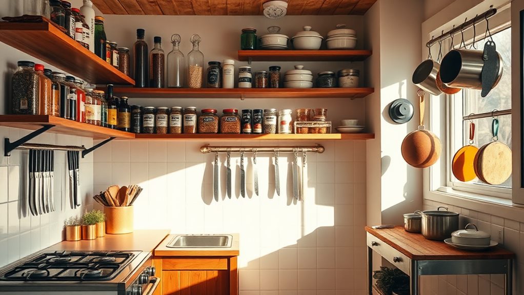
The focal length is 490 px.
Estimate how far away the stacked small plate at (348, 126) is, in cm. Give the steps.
Endpoints: (336, 127), (364, 127)
Real size ≈ 17.7 cm
Size in the image = 364 - 336 = 28 px
Depth = focal length * real size / size in the image = 490 * 17.7 / 28 = 309.8 cm
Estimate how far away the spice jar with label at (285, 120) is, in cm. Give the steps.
Endpoints: (285, 109), (285, 134)
Real size ≈ 15.7 cm
Size in the image = 134 - 109 = 25 px
Depth = focal length * real size / size in the image = 490 * 15.7 / 25 = 307.7 cm
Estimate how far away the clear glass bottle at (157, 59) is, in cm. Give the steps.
Endpoints: (157, 36), (157, 88)
Real size ≈ 32.6 cm
Size in the image = 88 - 36 = 52 px
Depth = focal length * real size / size in the image = 490 * 32.6 / 52 = 307.2 cm
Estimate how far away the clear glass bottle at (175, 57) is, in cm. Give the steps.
Endpoints: (175, 33), (175, 88)
Real size ≈ 35.0 cm
Size in the image = 88 - 33 = 55 px
Depth = focal length * real size / size in the image = 490 * 35.0 / 55 = 311.8 cm
